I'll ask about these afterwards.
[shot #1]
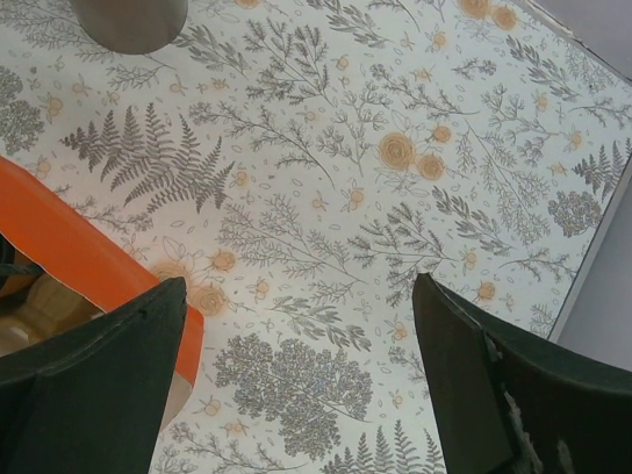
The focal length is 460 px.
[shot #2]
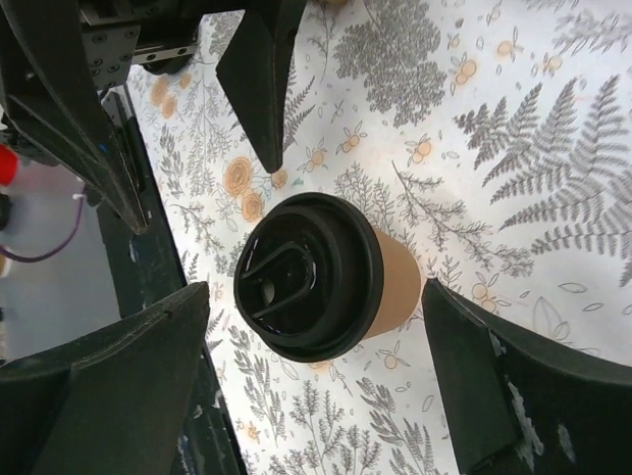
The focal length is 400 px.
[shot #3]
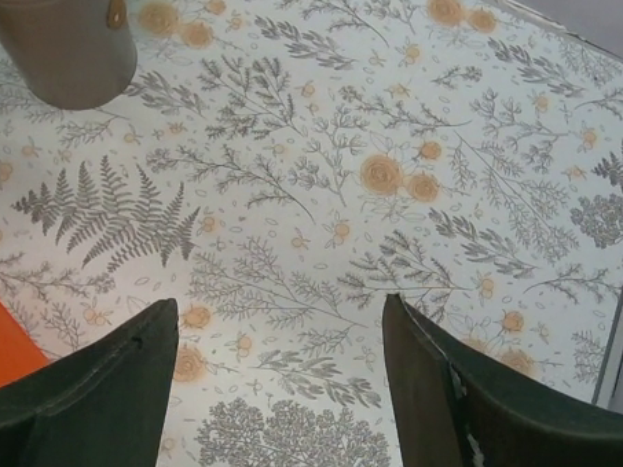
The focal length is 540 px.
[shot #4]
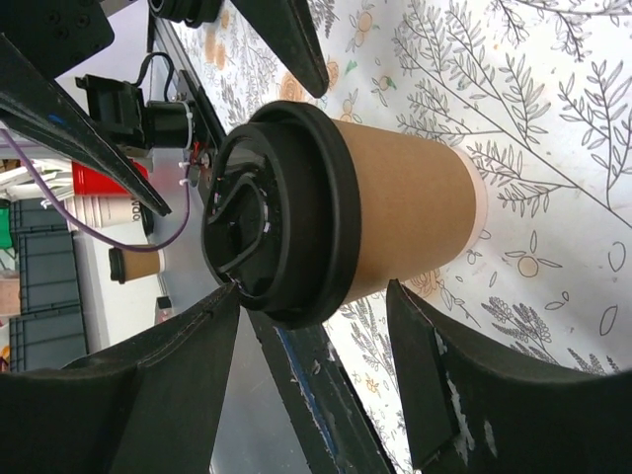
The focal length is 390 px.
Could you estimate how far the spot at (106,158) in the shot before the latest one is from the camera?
About 47.0 centimetres.
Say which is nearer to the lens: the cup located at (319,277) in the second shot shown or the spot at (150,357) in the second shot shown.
The spot at (150,357) in the second shot shown.
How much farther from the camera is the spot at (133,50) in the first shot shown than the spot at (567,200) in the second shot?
19.6 centimetres.
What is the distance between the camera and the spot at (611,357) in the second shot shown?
About 20.1 centimetres.
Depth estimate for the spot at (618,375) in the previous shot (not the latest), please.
About 49.4 centimetres.
